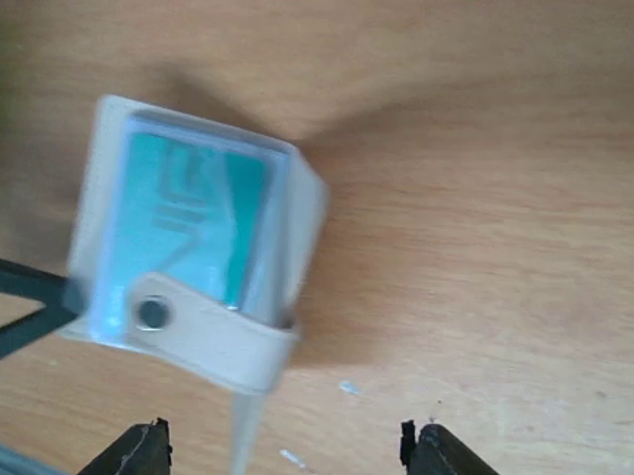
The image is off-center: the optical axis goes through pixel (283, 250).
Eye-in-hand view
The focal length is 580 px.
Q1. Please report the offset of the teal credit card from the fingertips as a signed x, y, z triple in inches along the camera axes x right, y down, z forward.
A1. (-1.4, -2.0, 4.8)

